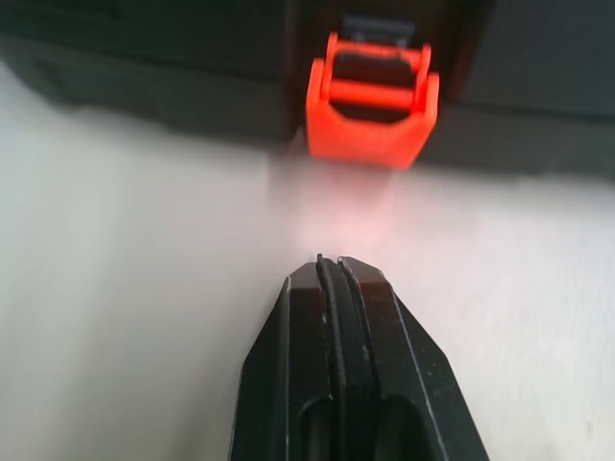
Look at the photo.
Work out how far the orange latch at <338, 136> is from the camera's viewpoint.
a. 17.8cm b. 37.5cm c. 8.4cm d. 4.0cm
c

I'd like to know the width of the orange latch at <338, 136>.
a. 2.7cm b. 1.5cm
a

